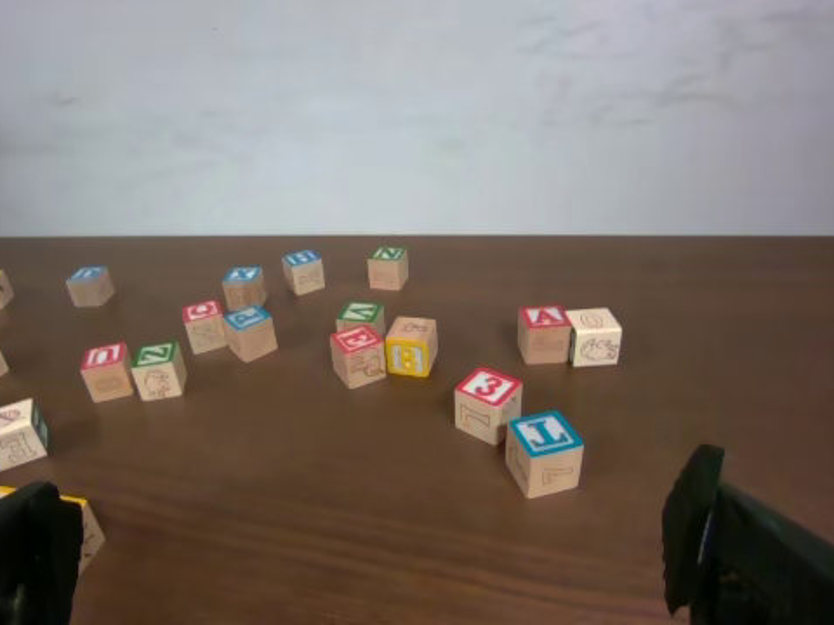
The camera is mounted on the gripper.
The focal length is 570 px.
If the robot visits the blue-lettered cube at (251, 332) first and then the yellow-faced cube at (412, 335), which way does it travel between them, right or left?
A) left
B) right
B
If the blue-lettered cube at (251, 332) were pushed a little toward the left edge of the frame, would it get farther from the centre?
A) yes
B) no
A
